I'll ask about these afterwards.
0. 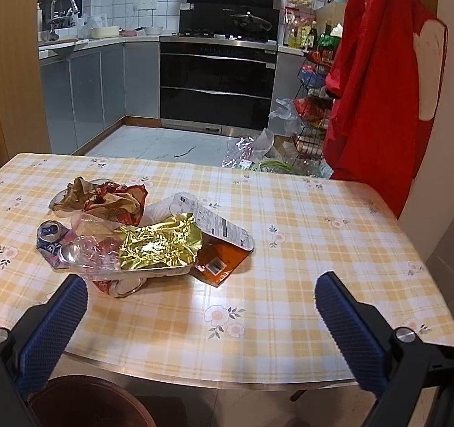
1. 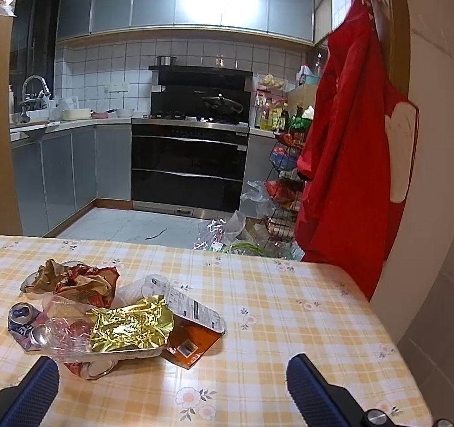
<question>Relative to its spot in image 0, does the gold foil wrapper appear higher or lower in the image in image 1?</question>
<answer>lower</answer>
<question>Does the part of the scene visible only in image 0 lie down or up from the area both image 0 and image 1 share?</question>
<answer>down</answer>
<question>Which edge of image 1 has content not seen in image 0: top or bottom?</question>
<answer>top</answer>
